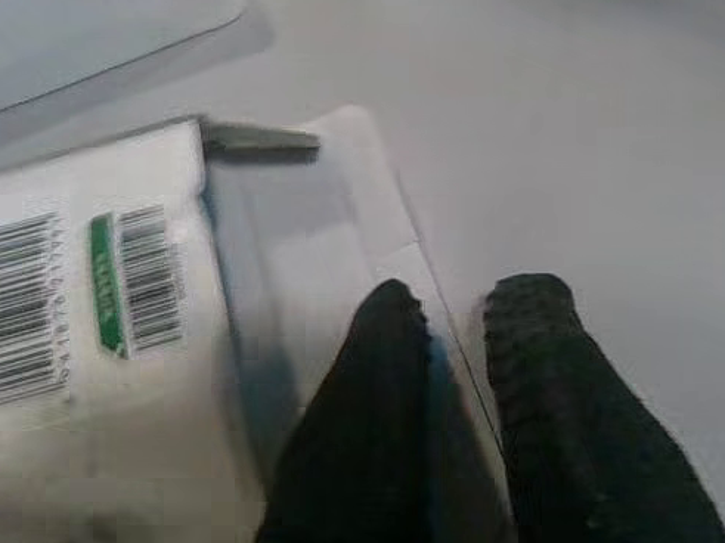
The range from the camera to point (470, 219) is 119 millimetres.
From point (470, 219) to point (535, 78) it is 41 millimetres.
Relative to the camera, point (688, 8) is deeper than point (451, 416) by 38 millimetres.
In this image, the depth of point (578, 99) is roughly 130 millimetres.
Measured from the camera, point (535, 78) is 134 millimetres away.
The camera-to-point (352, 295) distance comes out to 113 millimetres.
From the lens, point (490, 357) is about 89 millimetres away.
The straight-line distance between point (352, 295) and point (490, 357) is 33 millimetres.
